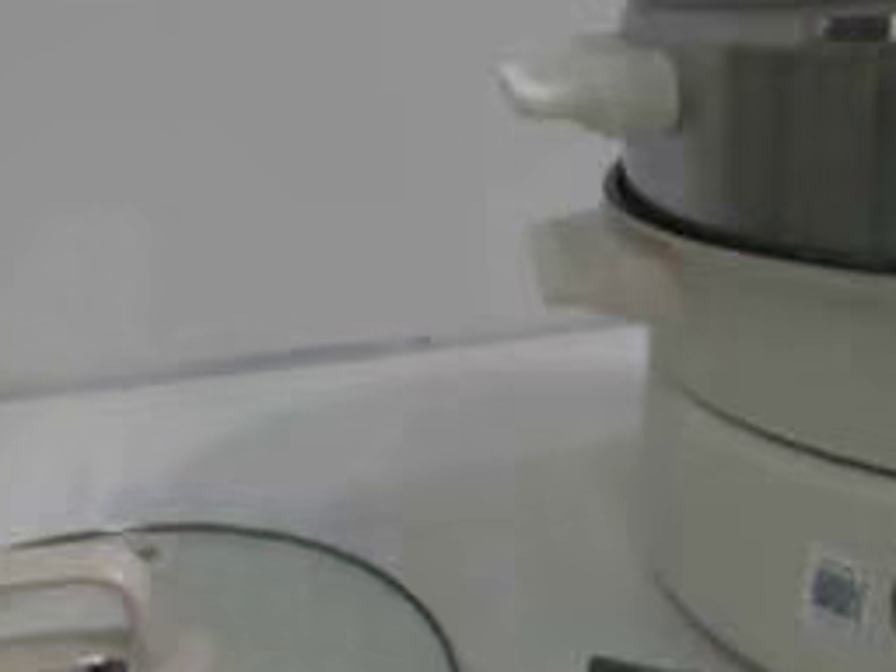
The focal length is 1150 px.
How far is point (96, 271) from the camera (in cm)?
70.0
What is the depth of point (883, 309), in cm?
28.9
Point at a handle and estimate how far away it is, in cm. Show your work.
Position in the image: (607, 82)
Endpoints: (502, 87), (677, 87)
Size in the image = 677 - 502 = 175 px
Physical size ≈ 5.2 cm
Depth = focal length × physical size / size in the image = 1150 × 5.2 / 175 = 34.2 cm
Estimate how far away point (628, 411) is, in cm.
58.6
